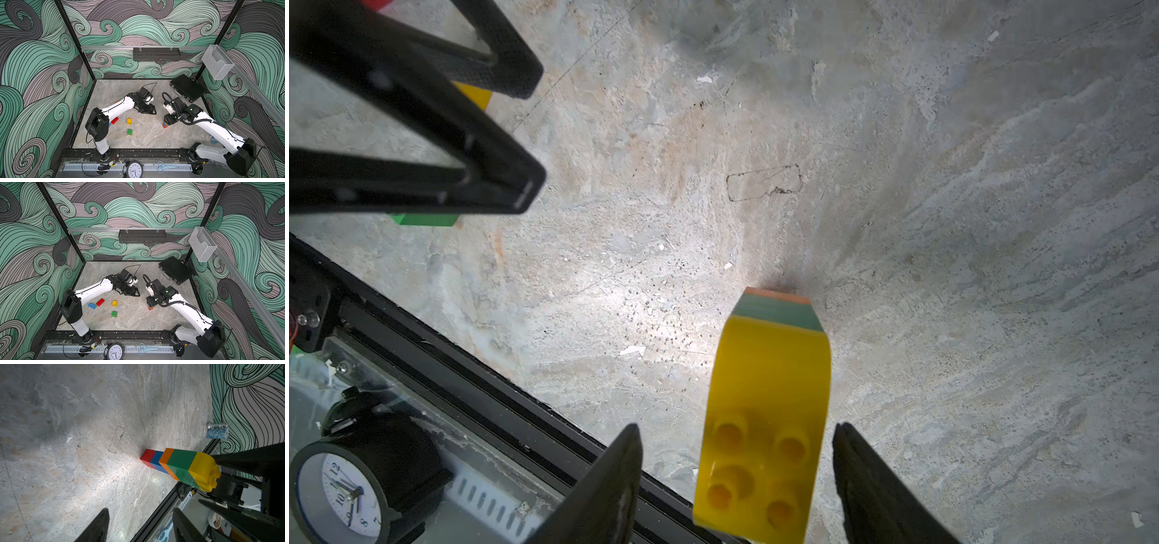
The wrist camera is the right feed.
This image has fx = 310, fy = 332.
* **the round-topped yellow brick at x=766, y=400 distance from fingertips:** 0.9 inches.
